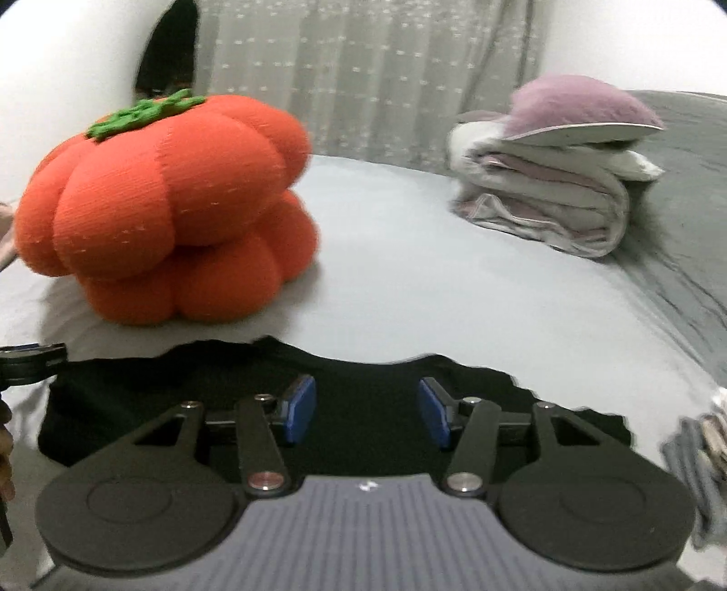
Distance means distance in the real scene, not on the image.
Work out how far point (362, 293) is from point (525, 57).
88.7 inches
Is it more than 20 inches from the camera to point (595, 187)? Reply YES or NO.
YES
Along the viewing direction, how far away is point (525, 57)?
63.3 inches
